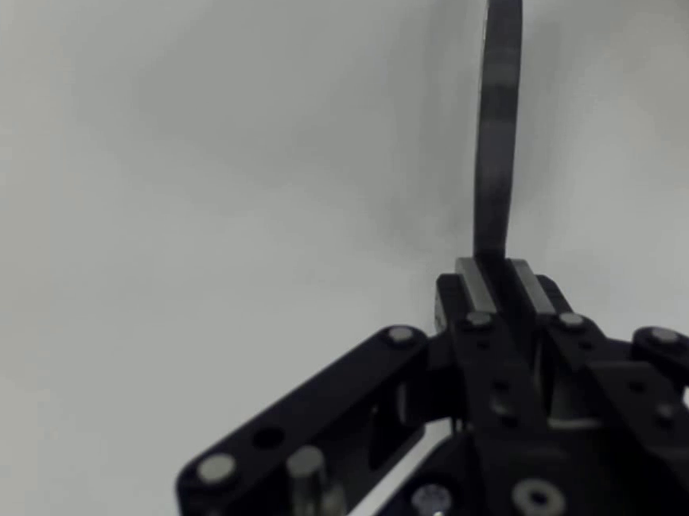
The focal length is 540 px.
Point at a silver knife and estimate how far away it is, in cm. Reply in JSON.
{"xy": [498, 126], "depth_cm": 15.8}
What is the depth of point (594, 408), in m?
0.097
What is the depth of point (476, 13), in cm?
16.6
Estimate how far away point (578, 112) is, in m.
0.173
